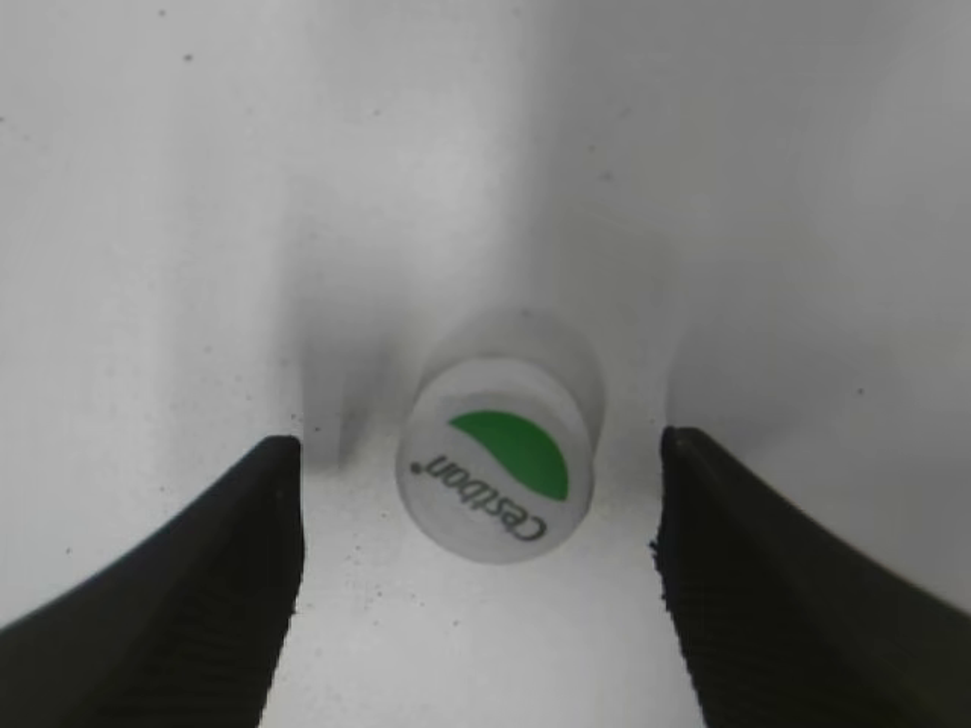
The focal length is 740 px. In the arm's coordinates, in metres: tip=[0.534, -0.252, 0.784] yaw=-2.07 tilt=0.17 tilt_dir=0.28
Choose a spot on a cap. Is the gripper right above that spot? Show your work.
Cap: pixel (495, 455)
Spot straight below the gripper: (481, 491)
Error right in the picture ≈ 0.003 m
Error up in the picture ≈ 0.011 m
Picture right, in the arm's axes = (cos(yaw), sin(yaw)) = (cos(-2.07), sin(-2.07)) = (-0.479, -0.878)
Picture up, in the arm's axes = (-sin(yaw), cos(yaw)) = (0.878, -0.479)
Move = error right × picture right + error up × picture up = 0.003 × (-0.479, -0.878) + 0.011 × (0.878, -0.479) = (0.008, -0.008) m
Target = tip + move = (0.534, -0.252) + (0.008, -0.008) = (0.542, -0.260) m
Distance to move = √(0.008² + (-0.008)²) = 0.011 m
Lined up (within 0.02 m)? 0.011 < 0.02, so yes
